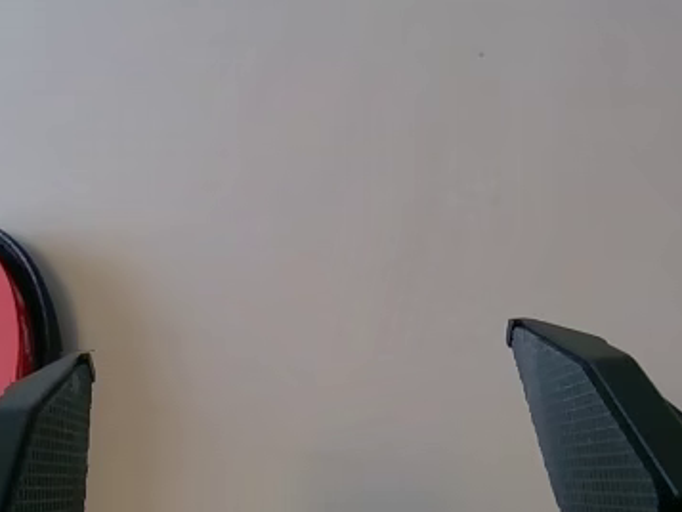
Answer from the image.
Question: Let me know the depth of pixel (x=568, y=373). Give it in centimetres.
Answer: 10.9

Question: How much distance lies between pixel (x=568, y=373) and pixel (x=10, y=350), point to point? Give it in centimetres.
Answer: 17.8

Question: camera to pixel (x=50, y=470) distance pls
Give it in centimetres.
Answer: 9.8

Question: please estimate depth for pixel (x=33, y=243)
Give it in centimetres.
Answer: 27.4

